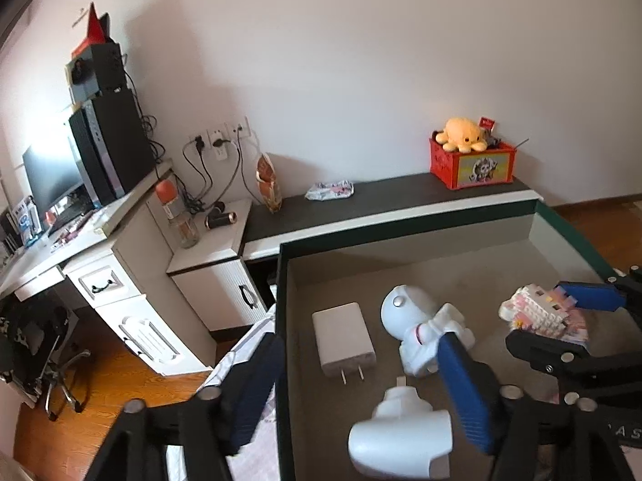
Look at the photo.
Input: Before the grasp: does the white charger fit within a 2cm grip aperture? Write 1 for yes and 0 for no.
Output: 0
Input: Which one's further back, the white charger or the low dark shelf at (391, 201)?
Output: the low dark shelf
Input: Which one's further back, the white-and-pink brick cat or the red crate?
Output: That would be the red crate.
